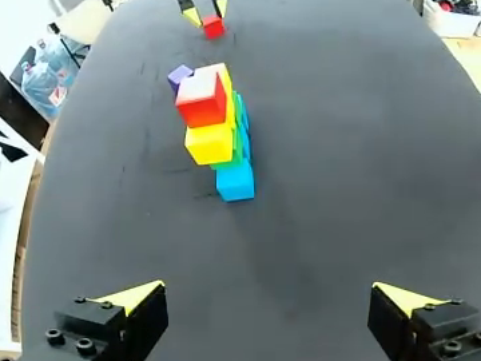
Q1. Quick one: is the yellow cube at (207,143) under 10 millimetres wide? Return a boolean.
A1. false

Q2. What's the grasp width for the small matte blue cube at (234,181)? (Unit: millimetres)
A2. The small matte blue cube at (234,181): about 33 millimetres.

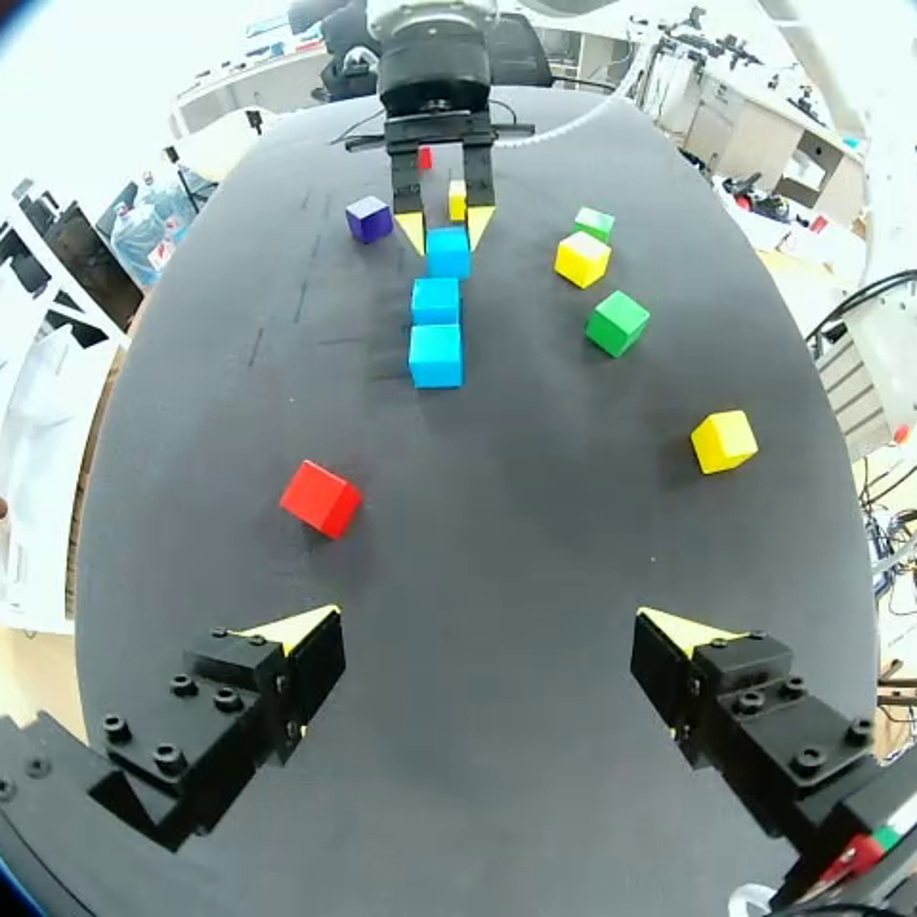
Q3. Quick one: is the blue cube at (436,352) under 80 millimetres wide? Return a boolean.
A3. true

